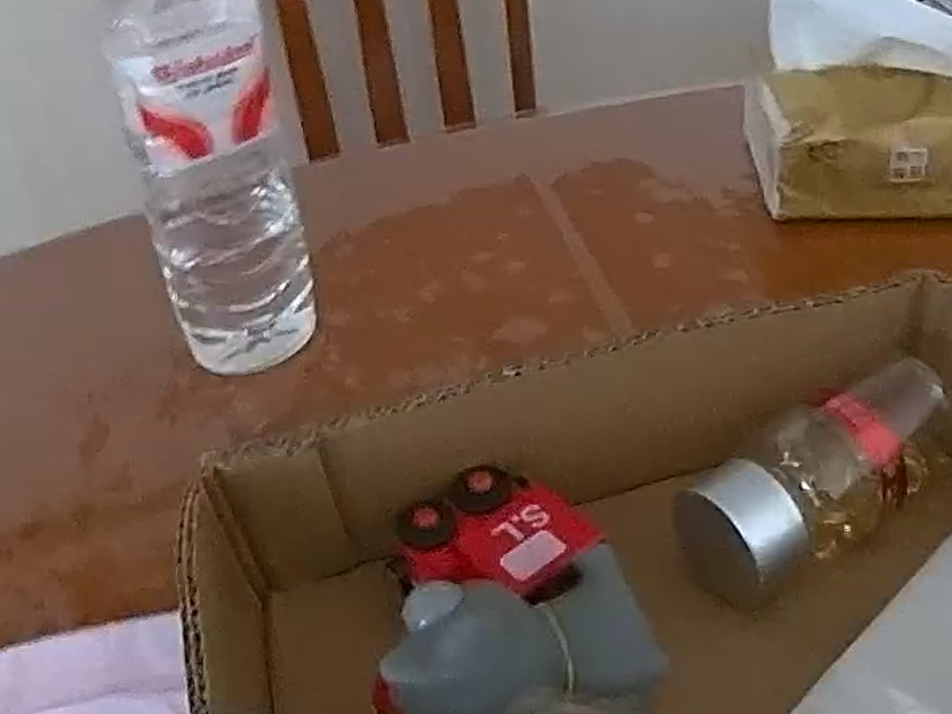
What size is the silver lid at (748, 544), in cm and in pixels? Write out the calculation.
Real size ≈ 3.6 cm
Edge pixels: (698, 479), (777, 582)
Apparent size = √((777 - 698)² + (582 - 479)²) = 130 px
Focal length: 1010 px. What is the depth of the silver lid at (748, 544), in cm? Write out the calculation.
Depth = focal length · real size / apparent size = 1010 · 3.6 / 130 = 28.0 cm
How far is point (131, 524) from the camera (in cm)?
35.8
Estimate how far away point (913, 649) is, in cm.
23.0
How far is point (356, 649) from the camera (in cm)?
29.9
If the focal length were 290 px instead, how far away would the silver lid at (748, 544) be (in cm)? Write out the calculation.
Depth = focal length · real size / apparent size = 290 · 3.6 / 130 = 8.0 cm
